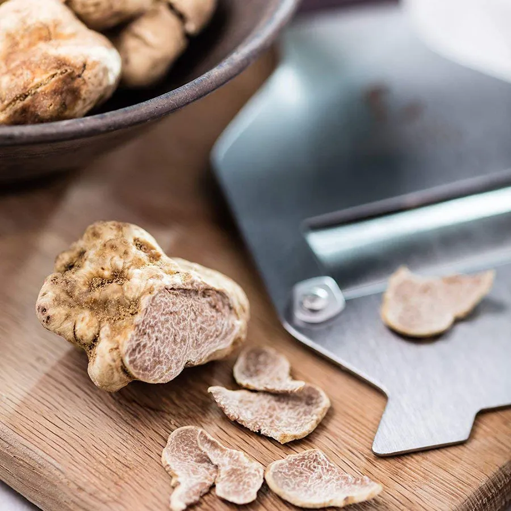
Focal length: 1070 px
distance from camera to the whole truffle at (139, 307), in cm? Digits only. 24.7
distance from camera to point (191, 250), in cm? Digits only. 30.8
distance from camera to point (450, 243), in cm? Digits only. 30.3
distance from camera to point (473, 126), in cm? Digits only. 33.0
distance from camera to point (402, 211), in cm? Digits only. 31.2
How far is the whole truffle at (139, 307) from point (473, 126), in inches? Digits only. 5.3
